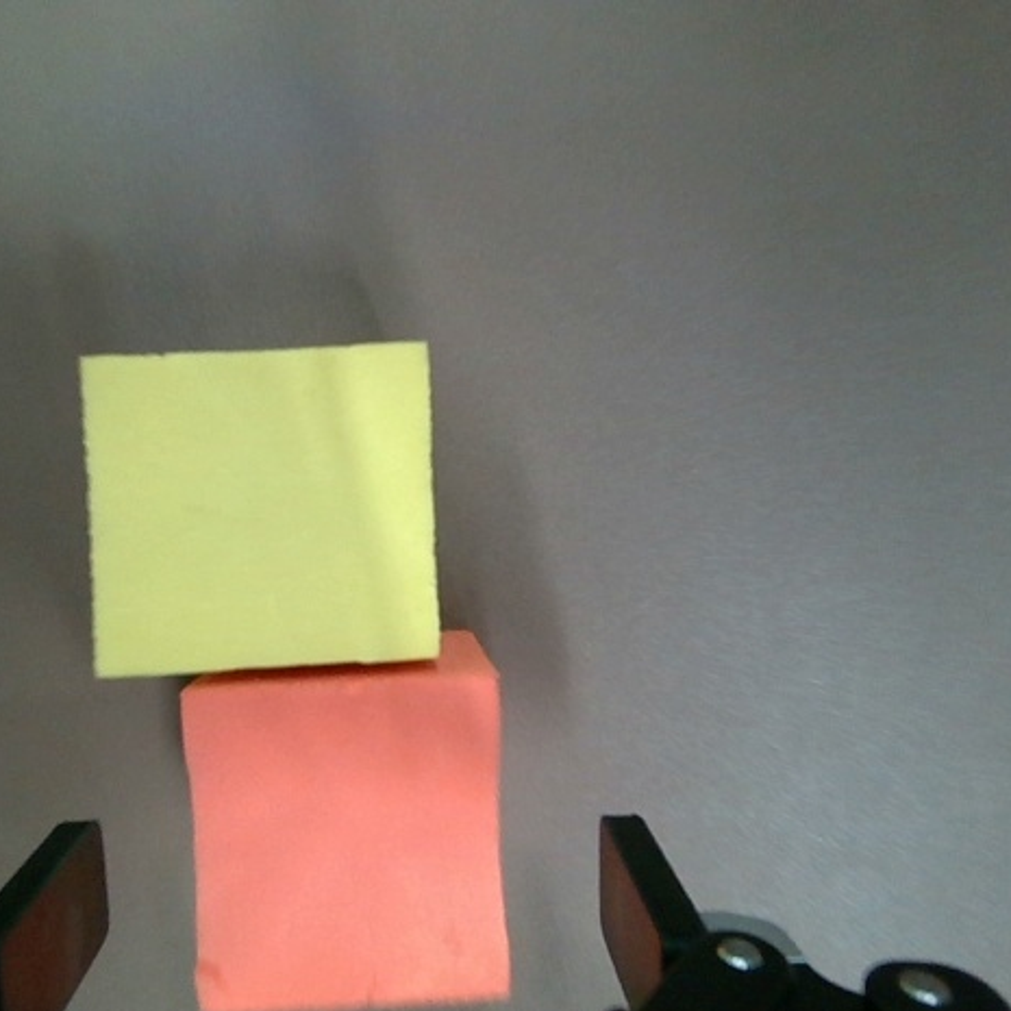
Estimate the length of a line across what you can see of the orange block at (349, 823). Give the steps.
Physical size ≈ 5.4 cm
Endpoints: (197, 832), (497, 816)
Apparent size = √((497 − 197)² + (832 − 816)²) = 300 px
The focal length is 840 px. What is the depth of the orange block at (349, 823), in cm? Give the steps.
Distance from the camera = focal length × physical size / apparent size = 840 × 5.4 / 300 = 15.1 cm
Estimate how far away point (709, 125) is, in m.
0.203
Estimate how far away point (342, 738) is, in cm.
15.0
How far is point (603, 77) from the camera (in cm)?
20.6
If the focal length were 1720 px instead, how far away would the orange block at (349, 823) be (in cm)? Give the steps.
Distance from the camera = focal length × physical size / apparent size = 1720 × 5.4 / 300 = 31.0 cm
